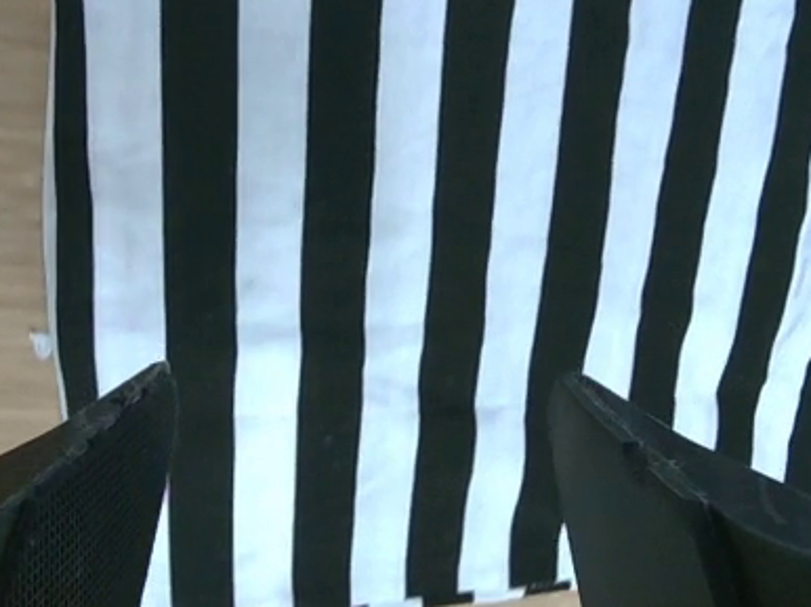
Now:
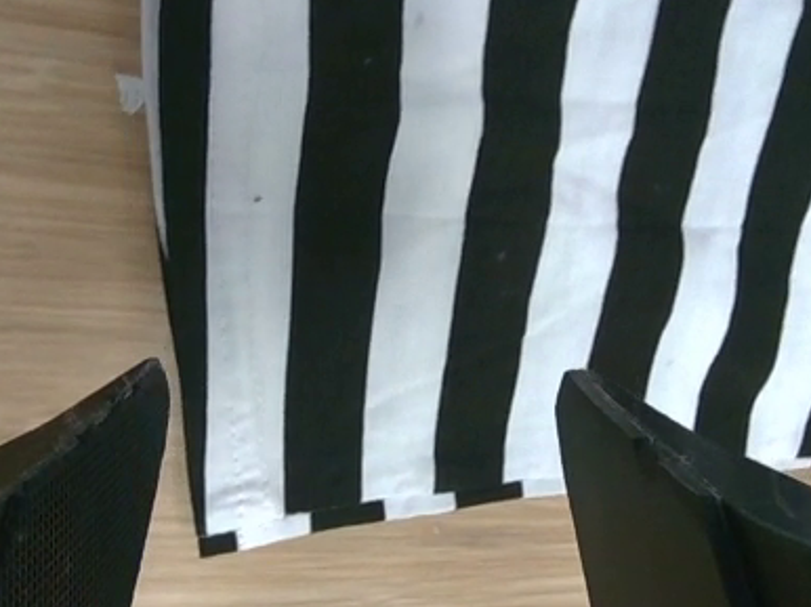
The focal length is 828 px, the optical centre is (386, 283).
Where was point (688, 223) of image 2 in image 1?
[478, 404]
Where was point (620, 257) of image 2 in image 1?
[424, 434]
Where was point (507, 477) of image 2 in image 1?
[354, 603]
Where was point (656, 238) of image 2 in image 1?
[452, 418]
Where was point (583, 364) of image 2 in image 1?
[405, 513]
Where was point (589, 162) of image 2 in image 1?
[390, 368]
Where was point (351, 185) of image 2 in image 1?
[207, 397]
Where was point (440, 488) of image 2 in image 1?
out of view
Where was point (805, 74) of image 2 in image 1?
[557, 292]
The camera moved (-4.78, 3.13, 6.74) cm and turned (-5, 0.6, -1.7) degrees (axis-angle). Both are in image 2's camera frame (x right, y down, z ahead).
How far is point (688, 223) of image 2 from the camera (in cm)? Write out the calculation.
Match in image 1: (478, 404)
Lens distortion: small
Corrected for the turn = (478, 404) rotated by (5, -0.6, 1.7) degrees = (466, 333)
Parallax in x = 466 - 688 = -222 px
Pixels from centre = 466 - 386 = 80 px
Depth = (focal length * move right - pixels from centre * move ahead) / parallax = (828 * (-4.78) - 80 * 6.74) / (-222) = (-3957.84 - 539.2) / (-222) = -4497.04 / (-222) = 20.3 cm
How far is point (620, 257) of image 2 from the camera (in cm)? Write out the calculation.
Match in image 1: (424, 434)
Lens distortion: small
Corrected for the turn = (424, 434) rotated by (5, -0.6, 1.7) degrees = (412, 361)
Parallax in x = 412 - 620 = -208 px
Pixels from centre = 412 - 386 = 26 px
Depth = (focal length * move right - pixels from centre * move ahead) / parallax = (828 * (-4.78) - 26 * 6.74) / (-208) = (-3957.84 - 175.24) / (-208) = -4133.08 / (-208) = 19.9 cm
